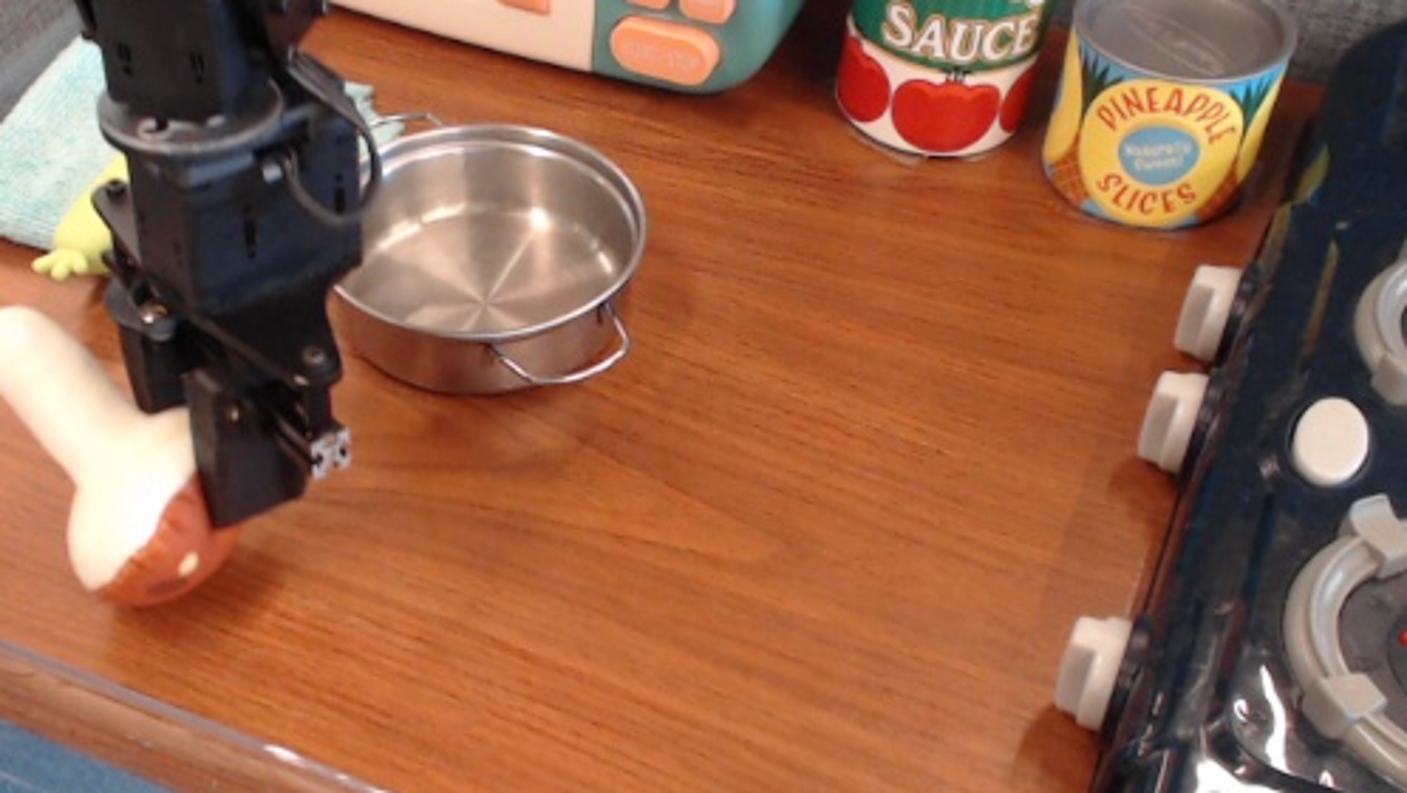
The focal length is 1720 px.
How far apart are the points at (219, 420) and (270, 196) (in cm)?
5.4
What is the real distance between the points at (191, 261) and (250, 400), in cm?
3.6
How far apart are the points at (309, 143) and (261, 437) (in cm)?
7.2
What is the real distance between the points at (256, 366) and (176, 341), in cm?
4.0
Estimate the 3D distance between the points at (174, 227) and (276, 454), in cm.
7.0
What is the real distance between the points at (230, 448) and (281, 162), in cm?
6.9
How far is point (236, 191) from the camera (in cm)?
38.8
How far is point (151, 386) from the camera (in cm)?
43.6
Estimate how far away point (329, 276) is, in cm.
41.4
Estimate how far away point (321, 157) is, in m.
0.399
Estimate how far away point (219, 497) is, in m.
0.427
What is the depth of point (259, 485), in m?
0.436
